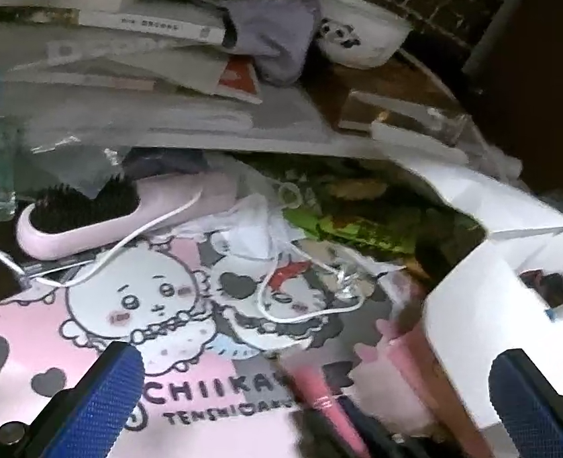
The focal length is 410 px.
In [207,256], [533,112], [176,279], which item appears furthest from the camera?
[533,112]

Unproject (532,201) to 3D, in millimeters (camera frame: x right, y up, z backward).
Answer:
(214, 24, -306)

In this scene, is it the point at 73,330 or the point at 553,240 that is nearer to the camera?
the point at 73,330

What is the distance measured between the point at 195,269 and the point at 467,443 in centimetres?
25.3

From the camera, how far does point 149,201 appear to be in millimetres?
307

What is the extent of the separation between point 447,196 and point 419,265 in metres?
0.14

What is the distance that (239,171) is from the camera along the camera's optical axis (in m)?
0.40

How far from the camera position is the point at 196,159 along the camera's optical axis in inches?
13.74

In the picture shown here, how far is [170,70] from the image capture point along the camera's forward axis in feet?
1.01

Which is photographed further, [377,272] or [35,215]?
[377,272]

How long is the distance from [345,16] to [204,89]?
0.514 ft

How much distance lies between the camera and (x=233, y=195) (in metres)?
0.37

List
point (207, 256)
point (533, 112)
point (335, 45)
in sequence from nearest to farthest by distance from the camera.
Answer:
point (207, 256)
point (335, 45)
point (533, 112)

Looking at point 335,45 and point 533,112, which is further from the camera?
point 533,112

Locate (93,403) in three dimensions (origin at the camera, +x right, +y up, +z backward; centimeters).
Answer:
(-4.5, -4.0, -8.3)

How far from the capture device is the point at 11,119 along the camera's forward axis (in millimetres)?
235

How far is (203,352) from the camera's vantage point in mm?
264

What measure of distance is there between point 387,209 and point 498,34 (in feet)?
1.85

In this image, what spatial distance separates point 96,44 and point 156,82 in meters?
0.06

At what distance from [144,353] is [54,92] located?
0.20 meters

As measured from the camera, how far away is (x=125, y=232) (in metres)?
0.29

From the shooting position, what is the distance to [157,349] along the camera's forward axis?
0.25 meters

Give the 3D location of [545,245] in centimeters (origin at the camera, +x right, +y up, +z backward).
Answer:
(24.0, -1.5, -32.1)
